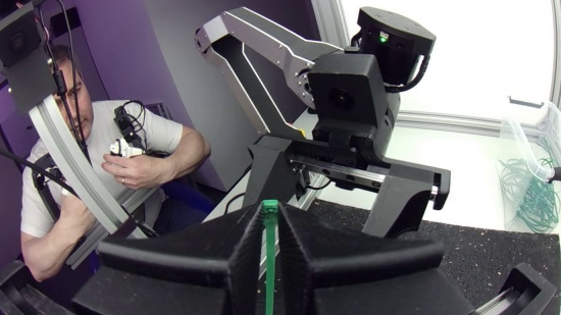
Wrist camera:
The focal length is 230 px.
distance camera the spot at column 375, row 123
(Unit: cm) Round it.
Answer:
Looks like 15 cm.
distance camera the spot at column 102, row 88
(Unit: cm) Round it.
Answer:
Looks like 196 cm.
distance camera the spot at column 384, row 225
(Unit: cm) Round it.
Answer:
Looks like 11 cm.
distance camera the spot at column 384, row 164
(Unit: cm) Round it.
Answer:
Looks like 15 cm.
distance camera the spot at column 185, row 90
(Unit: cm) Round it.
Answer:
Looks like 129 cm.
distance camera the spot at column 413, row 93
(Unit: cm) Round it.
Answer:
Looks like 59 cm.
